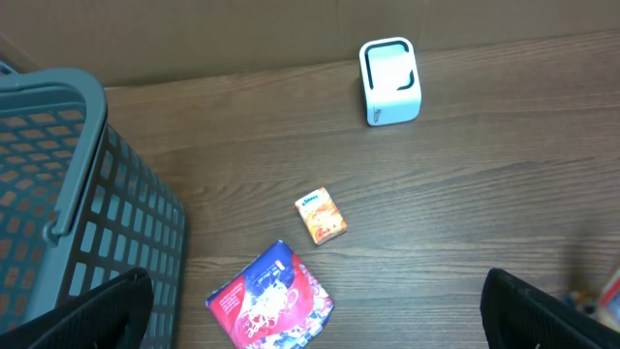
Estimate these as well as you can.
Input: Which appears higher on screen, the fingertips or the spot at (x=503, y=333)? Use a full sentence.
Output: The fingertips are higher in the picture.
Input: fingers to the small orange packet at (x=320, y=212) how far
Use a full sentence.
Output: The distance from the fingertips to the small orange packet at (x=320, y=212) is 38.1 cm.
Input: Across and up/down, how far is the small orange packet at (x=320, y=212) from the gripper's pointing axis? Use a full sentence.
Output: To line the gripper up with the small orange packet at (x=320, y=212) in its own frame, it should move 1.4 cm to the right and 18.7 cm down.
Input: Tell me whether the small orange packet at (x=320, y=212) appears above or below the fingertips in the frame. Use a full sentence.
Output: The small orange packet at (x=320, y=212) appears above the fingertips in the frame.
